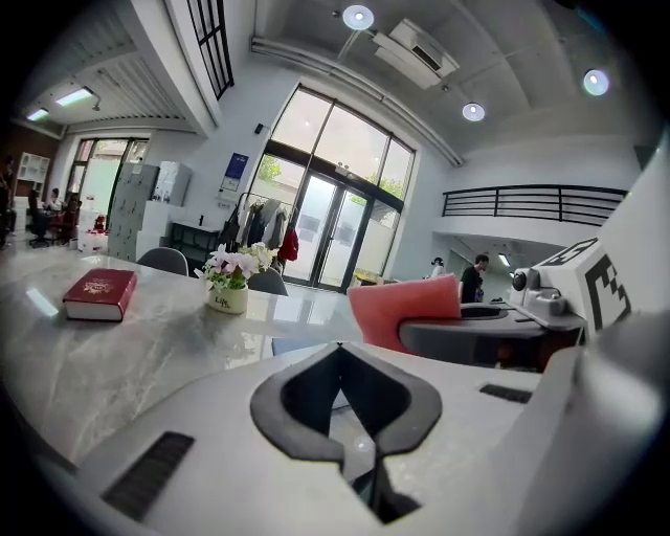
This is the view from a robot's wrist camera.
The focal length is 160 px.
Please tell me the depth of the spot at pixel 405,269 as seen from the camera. around 3.86 meters
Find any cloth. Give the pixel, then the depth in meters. 403,311, 0.12 meters
